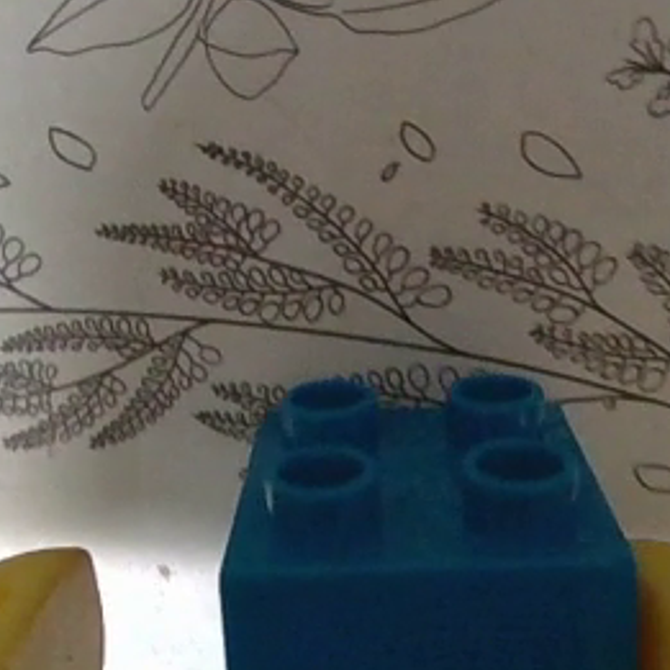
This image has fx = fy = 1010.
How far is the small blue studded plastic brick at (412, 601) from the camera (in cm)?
7.8
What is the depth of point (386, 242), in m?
0.102
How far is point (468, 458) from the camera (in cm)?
8.5
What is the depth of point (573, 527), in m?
0.081
